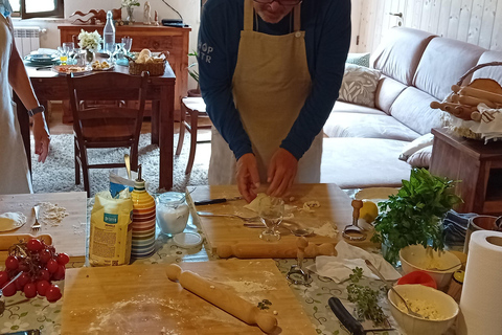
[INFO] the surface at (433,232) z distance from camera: 2.3 metres
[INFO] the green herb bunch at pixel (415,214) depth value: 2.3 metres
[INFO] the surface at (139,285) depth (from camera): 2.2 metres
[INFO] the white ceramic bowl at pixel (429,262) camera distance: 2.3 metres
